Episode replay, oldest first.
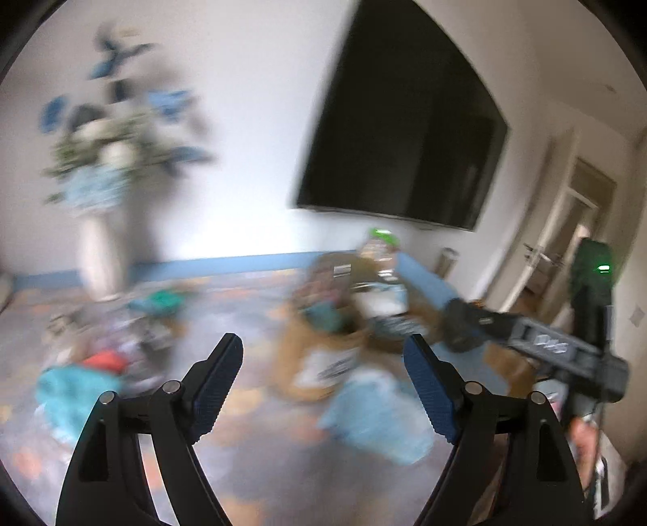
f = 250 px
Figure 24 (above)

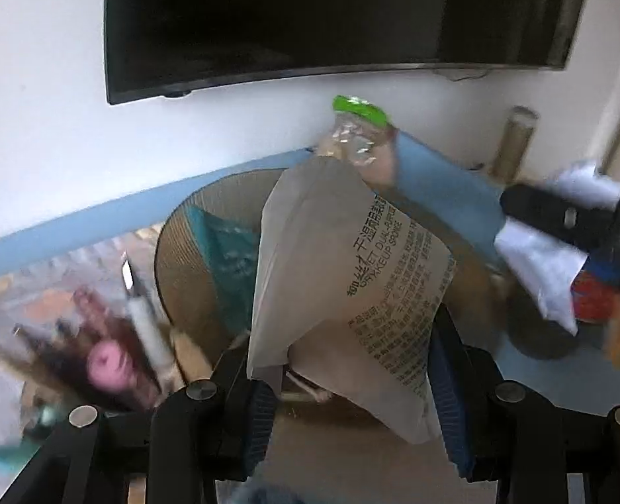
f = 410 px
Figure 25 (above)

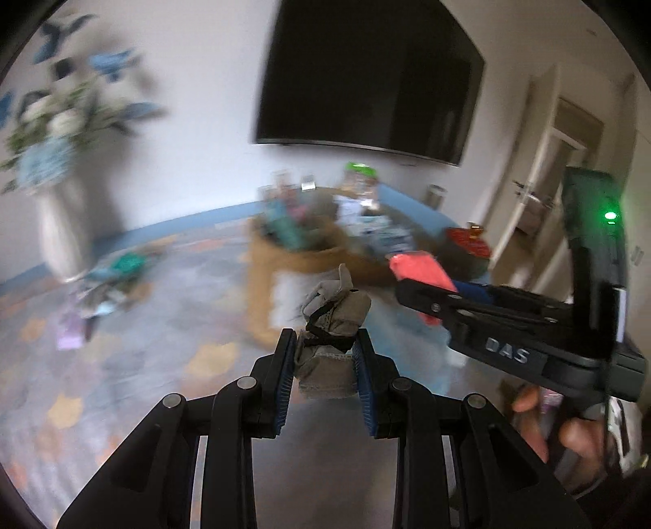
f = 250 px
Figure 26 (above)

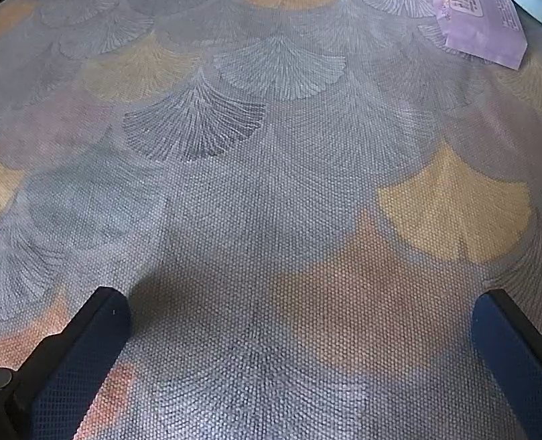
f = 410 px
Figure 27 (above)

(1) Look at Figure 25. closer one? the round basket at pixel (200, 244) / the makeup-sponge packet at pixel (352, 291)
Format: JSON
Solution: {"answer": "makeup-sponge packet"}
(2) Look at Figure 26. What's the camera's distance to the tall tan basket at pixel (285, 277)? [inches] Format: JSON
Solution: {"answer_in": 7.7}
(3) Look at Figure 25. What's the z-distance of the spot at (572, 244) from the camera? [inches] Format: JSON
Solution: {"answer_in": 5.5}
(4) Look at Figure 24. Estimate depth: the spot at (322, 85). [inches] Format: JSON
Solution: {"answer_in": 16.0}
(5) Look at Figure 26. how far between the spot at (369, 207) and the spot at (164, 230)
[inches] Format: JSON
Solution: {"answer_in": 15.7}
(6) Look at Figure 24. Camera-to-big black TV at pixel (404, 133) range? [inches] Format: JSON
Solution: {"answer_in": 18.6}
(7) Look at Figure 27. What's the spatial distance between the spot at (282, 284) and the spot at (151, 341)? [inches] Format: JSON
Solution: {"answer_in": 1.6}
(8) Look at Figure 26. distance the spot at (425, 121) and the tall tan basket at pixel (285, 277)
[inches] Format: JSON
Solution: {"answer_in": 27.5}
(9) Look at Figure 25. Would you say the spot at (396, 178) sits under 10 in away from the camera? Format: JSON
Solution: {"answer": false}
